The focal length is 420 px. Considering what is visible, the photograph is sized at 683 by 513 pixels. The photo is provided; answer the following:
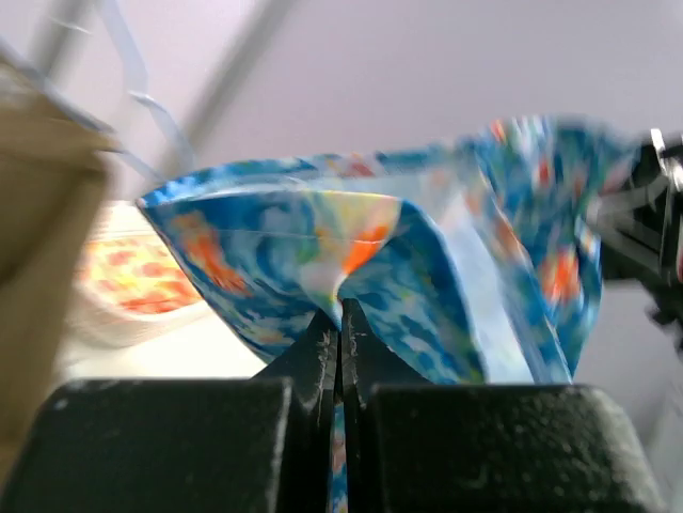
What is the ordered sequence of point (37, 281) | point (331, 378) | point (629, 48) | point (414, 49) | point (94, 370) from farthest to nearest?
point (414, 49), point (629, 48), point (94, 370), point (37, 281), point (331, 378)

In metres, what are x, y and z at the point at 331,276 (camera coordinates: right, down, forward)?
(-0.003, 0.007, 0.126)

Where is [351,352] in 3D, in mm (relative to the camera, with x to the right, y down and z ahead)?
(2, 23, 96)

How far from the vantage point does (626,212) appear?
1.193ft

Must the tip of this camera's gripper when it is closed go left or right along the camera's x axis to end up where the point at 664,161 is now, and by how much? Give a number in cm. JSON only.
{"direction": "right", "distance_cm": 28.3}

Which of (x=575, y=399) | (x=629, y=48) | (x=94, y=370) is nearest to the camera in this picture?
(x=575, y=399)

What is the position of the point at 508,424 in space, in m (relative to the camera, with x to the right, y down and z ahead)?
(0.013, 0.014, 0.033)

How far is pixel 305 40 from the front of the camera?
83.6cm

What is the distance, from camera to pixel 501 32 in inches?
27.99

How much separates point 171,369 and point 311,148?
19.31 inches

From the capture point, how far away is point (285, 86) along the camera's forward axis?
861 mm

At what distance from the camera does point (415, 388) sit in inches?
1.39

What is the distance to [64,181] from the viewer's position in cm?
34.2

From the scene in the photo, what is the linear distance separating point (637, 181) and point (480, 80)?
1.439ft

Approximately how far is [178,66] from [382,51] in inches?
15.28

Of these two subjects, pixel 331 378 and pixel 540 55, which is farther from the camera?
pixel 540 55

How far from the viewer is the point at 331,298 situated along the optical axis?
0.126 metres

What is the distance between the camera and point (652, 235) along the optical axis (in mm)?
358

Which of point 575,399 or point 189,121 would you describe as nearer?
point 575,399

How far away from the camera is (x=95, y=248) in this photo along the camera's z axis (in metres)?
0.673

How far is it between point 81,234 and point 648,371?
85.2 centimetres

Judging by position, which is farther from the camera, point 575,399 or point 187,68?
point 187,68

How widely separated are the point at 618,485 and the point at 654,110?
0.811 metres

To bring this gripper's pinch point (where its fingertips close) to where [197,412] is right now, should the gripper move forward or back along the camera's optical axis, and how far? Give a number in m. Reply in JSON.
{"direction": "back", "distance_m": 0.115}

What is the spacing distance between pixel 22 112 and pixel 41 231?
0.101 meters

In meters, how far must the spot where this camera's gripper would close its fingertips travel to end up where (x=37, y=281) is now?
0.327

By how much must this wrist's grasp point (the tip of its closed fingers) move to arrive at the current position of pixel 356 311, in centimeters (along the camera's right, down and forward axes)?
(0.6, 0.0, -2.0)
